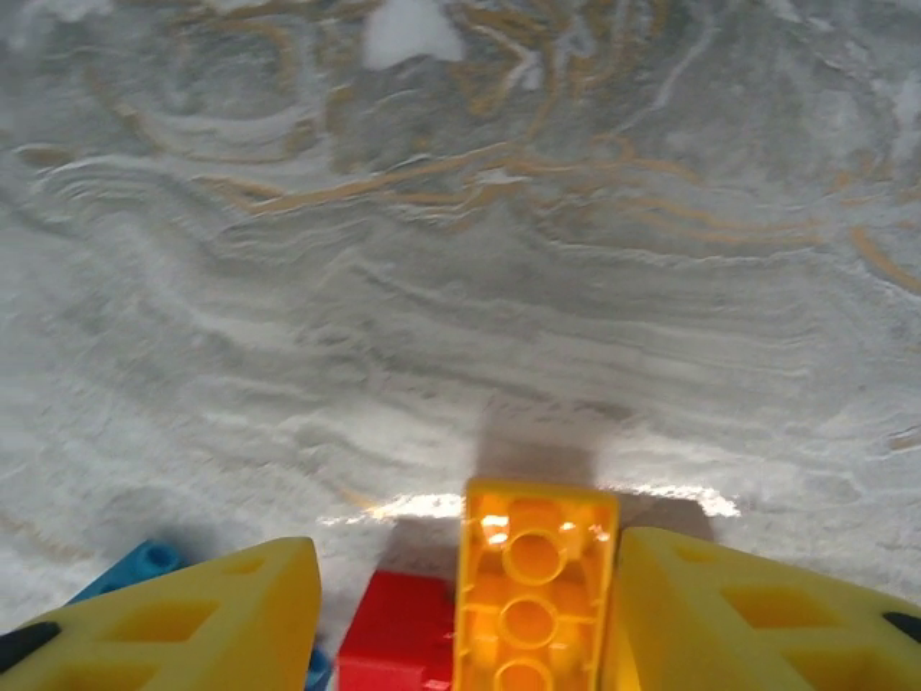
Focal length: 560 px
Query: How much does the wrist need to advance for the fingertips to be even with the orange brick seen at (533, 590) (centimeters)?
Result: I'd say 1.8cm.
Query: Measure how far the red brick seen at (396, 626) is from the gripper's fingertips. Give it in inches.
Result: Estimated at 1.9in.
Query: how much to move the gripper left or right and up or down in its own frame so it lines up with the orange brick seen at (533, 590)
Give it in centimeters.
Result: The gripper should go 1.4cm to the right and 2.8cm down.
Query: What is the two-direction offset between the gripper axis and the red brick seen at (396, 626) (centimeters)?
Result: Aligning the claw with the red brick seen at (396, 626) in the gripper frame takes 1.6cm to the left and 4.0cm down.
